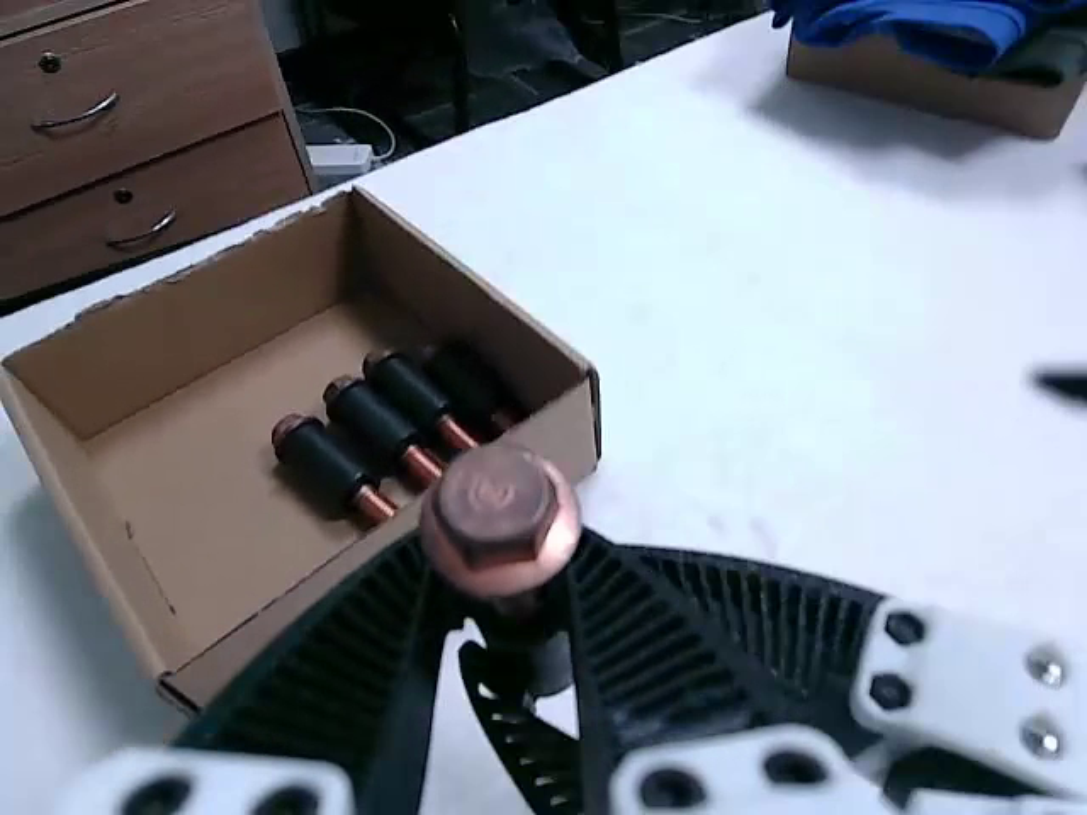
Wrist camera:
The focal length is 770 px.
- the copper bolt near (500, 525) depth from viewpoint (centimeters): 10.8
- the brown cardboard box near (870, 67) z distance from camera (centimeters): 40.2
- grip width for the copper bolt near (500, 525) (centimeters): 2.3
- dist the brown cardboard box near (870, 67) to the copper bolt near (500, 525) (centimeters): 39.4
